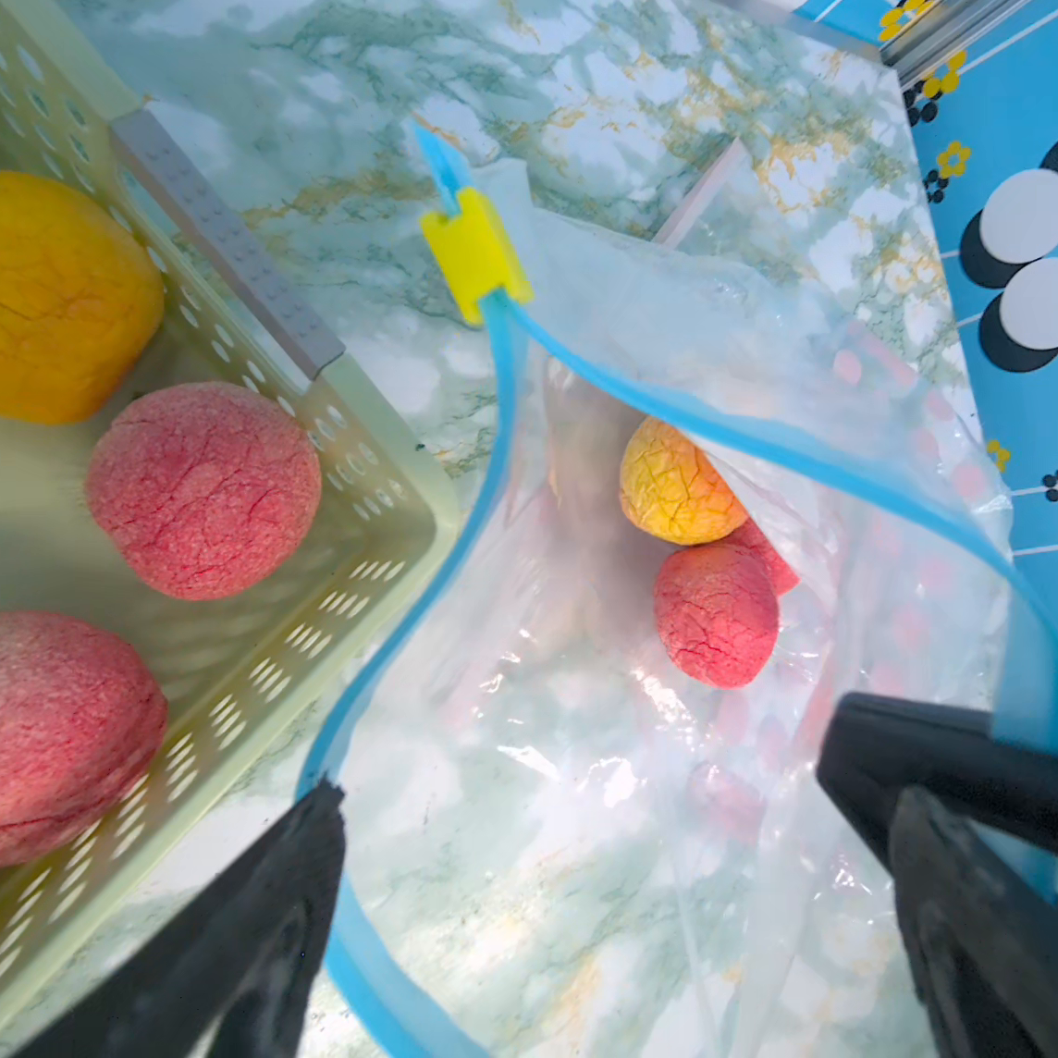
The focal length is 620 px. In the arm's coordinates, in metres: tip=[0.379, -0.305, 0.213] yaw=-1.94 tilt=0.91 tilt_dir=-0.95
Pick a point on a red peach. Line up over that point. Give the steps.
Red peach: at (714, 616)
Where the gripper would land: (328, 709)
Gap right in the image ≈ 0.146 m
Gap up in the image ≈ 0.035 m
Image right, in the arm's axes = (cos(yaw), sin(yaw)) = (cos(-1.94), sin(-1.94)) = (-0.361, -0.933)
Image up, in the arm's axes = (-sin(yaw), cos(yaw)) = (0.933, -0.361)
Move = gap right × image right + gap up × image up = 0.146 × (-0.361, -0.933) + 0.035 × (0.933, -0.361) = (-0.020, -0.149) m
Target = tip + move = (0.379, -0.305) + (-0.020, -0.149) = (0.359, -0.454) m
Distance to move = √((-0.020)² + (-0.149)²) = 0.150 m
Lined up to begin with (within 0.02 m)? 0.150 ≥ 0.02, so no
